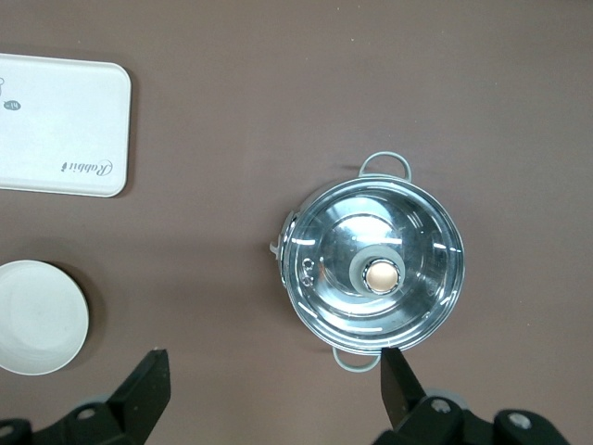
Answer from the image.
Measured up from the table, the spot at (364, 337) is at 114 mm.
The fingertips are 448 mm off the table.
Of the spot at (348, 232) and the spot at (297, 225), the spot at (297, 225) is higher.
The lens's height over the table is 606 mm.
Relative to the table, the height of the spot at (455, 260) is 124 mm.
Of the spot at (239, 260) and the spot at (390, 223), the spot at (239, 260) is lower.
